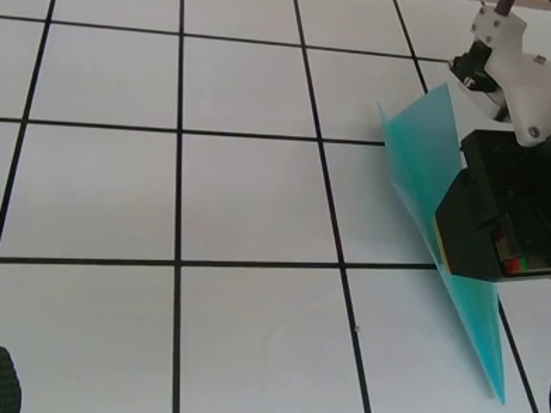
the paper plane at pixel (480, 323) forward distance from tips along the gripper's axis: 17.9 centimetres.
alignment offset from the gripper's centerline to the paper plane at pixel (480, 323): 11.5 centimetres right and 14.9 centimetres down.
